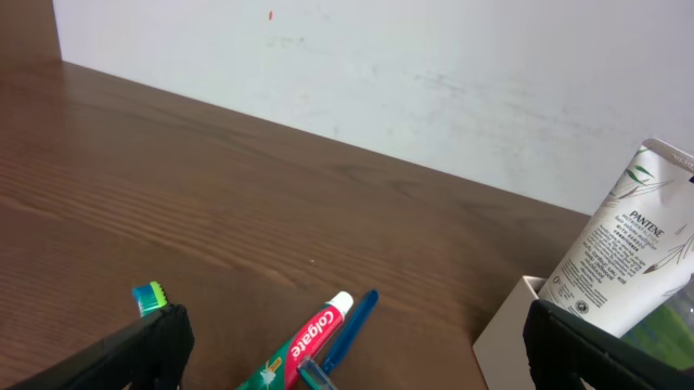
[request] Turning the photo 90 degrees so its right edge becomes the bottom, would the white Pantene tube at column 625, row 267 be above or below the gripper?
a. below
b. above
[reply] a
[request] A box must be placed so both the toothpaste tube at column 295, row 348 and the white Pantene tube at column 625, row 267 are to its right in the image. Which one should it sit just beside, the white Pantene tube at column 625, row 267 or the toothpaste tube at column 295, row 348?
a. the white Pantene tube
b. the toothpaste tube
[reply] b
